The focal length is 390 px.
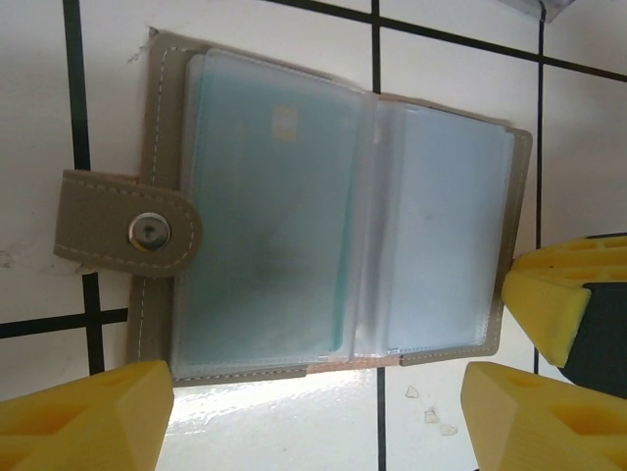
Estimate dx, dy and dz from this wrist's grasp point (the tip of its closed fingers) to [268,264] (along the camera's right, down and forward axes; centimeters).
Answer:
(-1.5, -2.6, 2.7)

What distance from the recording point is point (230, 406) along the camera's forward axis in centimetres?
12.9

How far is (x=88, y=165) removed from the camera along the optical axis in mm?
107

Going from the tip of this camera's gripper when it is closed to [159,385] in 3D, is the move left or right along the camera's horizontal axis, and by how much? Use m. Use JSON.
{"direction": "left", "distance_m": 0.036}

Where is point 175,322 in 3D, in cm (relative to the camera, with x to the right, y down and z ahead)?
(-3.9, 2.4, 11.1)

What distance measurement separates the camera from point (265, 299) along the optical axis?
0.12 m

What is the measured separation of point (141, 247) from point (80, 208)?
0.058 ft

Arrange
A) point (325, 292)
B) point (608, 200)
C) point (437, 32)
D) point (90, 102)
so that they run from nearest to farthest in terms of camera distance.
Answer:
point (90, 102) → point (325, 292) → point (437, 32) → point (608, 200)

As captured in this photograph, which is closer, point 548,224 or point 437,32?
point 437,32

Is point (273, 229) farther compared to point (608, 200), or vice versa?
point (608, 200)

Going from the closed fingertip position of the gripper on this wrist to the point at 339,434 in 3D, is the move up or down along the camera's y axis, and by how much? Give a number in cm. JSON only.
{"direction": "down", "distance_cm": 4.2}

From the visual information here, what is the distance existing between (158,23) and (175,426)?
0.12 m

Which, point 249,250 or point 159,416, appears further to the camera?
point 249,250

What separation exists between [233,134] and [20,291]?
71 mm

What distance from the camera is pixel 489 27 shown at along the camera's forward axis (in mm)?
172

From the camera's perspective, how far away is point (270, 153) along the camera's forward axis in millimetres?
120

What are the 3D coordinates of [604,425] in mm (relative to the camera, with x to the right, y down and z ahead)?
(52, 33, 68)

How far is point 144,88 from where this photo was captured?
11.2 centimetres

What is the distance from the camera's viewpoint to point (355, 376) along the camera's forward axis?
0.15m

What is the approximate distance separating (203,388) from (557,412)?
9.8 cm

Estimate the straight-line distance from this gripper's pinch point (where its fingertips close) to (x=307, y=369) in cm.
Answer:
4.2

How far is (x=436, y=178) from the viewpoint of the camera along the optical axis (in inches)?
5.92

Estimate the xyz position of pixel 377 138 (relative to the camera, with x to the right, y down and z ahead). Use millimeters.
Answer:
(24, -35, 138)

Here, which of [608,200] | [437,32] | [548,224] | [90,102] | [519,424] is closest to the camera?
[519,424]

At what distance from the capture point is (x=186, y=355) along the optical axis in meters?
0.11

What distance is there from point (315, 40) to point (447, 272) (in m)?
0.10

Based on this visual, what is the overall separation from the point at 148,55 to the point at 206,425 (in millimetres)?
116
